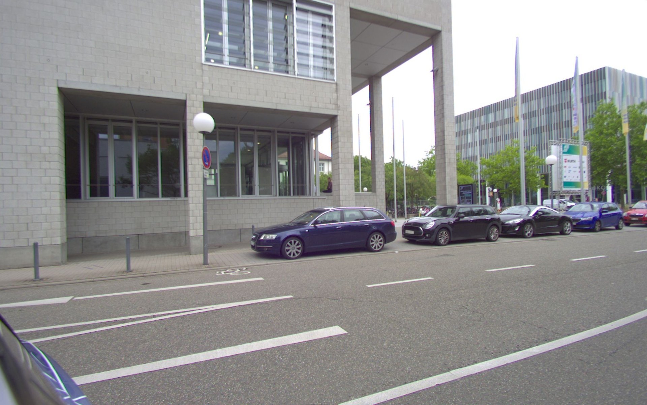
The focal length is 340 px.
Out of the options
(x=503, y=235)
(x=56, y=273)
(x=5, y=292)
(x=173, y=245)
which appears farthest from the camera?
(x=503, y=235)

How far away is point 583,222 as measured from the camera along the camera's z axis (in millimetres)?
16292

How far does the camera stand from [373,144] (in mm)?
20155

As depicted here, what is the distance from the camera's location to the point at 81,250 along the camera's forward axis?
37.6ft

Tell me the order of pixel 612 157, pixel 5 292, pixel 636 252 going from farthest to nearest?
pixel 612 157 → pixel 636 252 → pixel 5 292

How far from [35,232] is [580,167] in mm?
28933

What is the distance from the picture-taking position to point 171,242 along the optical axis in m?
12.6

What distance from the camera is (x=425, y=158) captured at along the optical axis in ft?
203

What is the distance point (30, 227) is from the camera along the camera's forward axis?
886 cm

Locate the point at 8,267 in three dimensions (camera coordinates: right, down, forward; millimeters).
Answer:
(-7965, 1645, 8649)

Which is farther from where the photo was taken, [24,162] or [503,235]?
[503,235]

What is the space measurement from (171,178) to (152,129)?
785 centimetres

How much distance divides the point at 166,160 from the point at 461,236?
1687 centimetres

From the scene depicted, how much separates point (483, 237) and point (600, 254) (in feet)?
12.1

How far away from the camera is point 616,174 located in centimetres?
3663

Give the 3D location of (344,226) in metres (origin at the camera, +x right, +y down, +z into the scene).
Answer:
(0.81, 0.75, 10.37)

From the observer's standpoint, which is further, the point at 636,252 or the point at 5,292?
the point at 636,252

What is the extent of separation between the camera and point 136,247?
39.9ft

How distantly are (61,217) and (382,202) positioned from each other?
15.4m

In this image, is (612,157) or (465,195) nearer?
(465,195)

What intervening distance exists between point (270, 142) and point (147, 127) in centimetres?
636

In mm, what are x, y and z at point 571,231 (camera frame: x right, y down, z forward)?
(11452, 1316, 15217)

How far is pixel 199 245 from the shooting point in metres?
10.6
